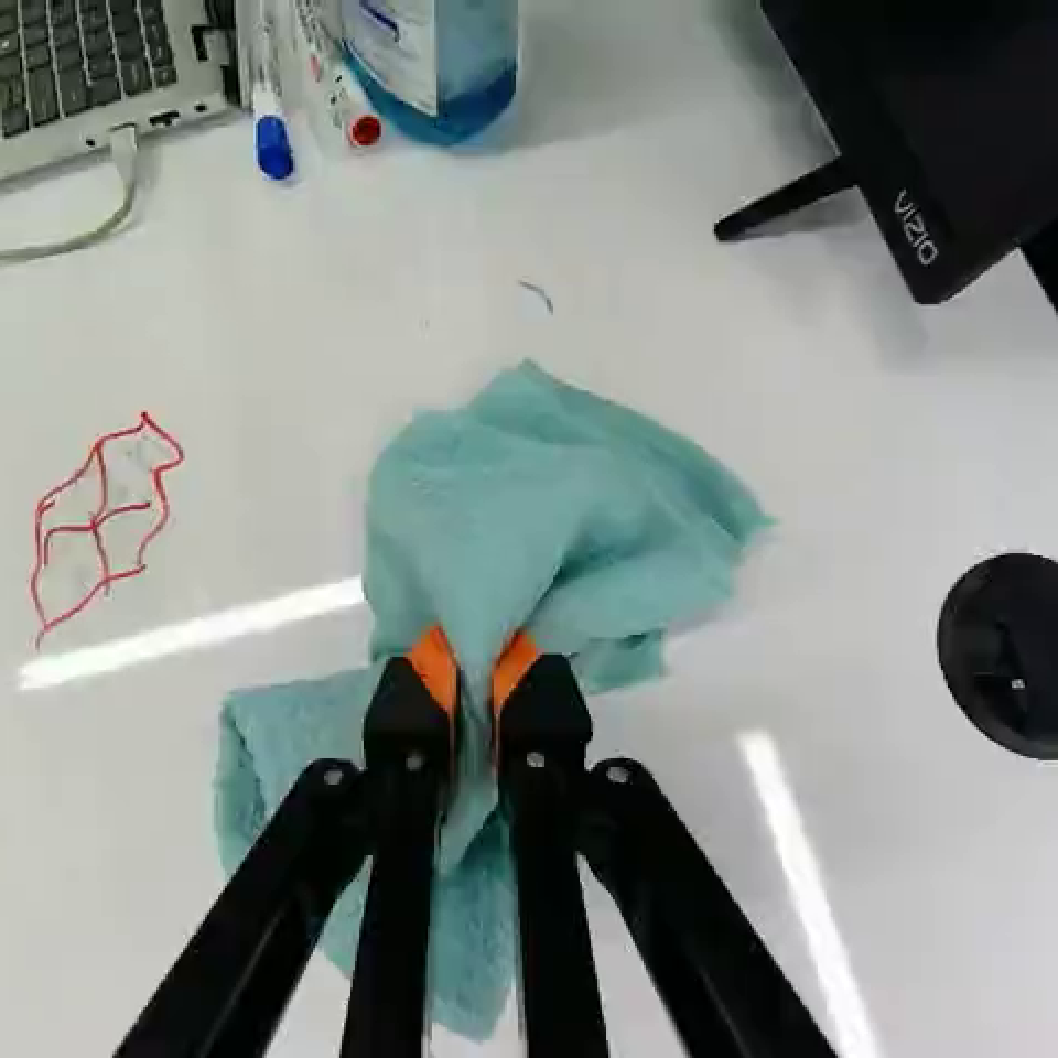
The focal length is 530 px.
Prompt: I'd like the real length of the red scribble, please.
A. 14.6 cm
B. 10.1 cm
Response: B.

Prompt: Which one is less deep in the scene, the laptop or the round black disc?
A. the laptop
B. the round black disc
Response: B.

